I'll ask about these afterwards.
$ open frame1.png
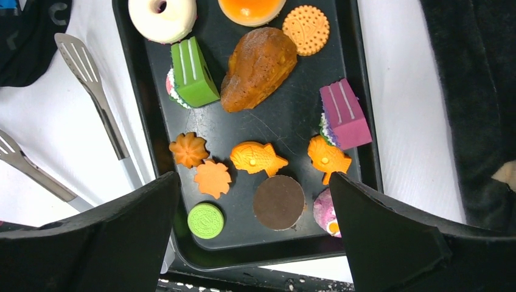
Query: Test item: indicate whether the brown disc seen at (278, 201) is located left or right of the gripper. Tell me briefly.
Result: Easy: right.
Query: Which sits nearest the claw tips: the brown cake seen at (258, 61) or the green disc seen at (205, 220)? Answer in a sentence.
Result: The brown cake is nearer.
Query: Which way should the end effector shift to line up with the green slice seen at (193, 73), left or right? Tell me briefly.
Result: Left!
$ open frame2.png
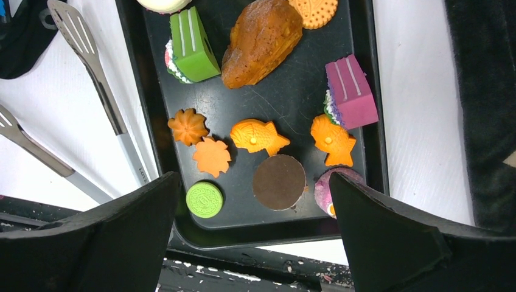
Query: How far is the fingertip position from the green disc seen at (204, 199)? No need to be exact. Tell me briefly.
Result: 0.18 m away.
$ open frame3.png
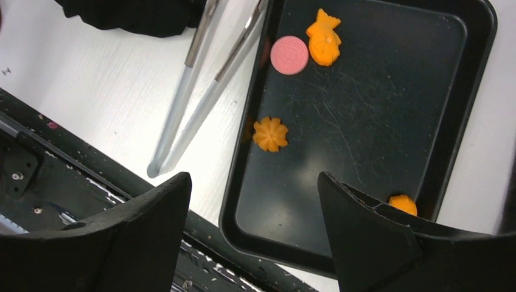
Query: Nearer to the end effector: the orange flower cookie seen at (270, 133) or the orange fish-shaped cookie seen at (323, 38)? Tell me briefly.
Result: Nearer: the orange flower cookie
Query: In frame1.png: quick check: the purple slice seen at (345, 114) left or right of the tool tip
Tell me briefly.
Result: Confirmed: right.
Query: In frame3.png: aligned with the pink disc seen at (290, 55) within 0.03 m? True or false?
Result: false
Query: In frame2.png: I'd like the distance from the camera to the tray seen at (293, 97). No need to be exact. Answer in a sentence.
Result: That's 0.28 m.
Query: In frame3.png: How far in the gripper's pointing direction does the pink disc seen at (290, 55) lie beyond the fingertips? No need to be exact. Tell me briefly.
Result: Estimated 0.20 m.
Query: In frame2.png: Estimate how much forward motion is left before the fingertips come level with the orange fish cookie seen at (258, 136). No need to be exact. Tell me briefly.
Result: Approx. 0.10 m.
